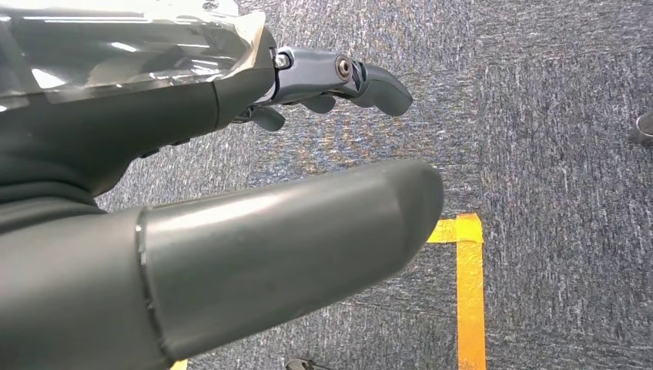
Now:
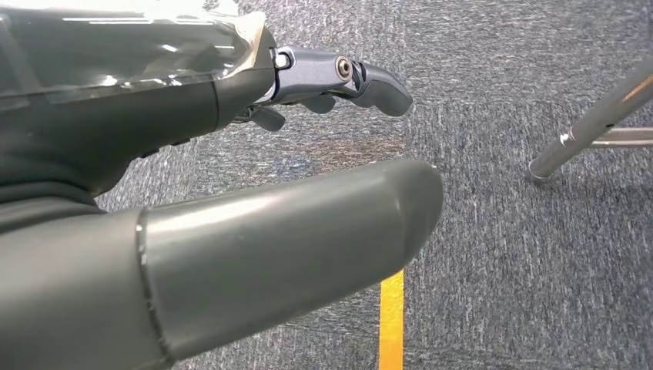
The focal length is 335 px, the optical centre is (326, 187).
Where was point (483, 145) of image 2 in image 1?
[573, 104]
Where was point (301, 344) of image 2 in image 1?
[372, 322]
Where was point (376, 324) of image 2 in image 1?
[453, 303]
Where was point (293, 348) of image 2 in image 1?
[363, 326]
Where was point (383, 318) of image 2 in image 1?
[460, 297]
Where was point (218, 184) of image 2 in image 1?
[279, 163]
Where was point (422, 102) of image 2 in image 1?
[495, 62]
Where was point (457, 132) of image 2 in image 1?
[539, 92]
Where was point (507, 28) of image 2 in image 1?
out of view
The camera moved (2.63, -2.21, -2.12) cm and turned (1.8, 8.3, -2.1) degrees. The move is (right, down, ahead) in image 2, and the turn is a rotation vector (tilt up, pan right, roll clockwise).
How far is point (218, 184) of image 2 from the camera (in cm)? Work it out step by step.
Same point in image 1: (279, 163)
Lens distortion: small
Corrected for the turn = (279, 163) rotated by (-1.8, -8.3, 2.1) degrees = (229, 170)
Shift in y = 170 − 184 = -14 px
Pixels from centre = 170 − 187 = -17 px
Depth = (focal length × move down − pixels from centre × move ahead) ÷ shift = (335 × (-2.21) − (-17) × (-2.12)) ÷ (-14) = (-740.35 − 36.04) ÷ (-14) = -776.39 ÷ (-14) = 55.5 cm
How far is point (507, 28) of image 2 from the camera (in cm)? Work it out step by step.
Same point in image 1: out of view, so can't triangulate
Depth by eye ≈ 57.2 cm
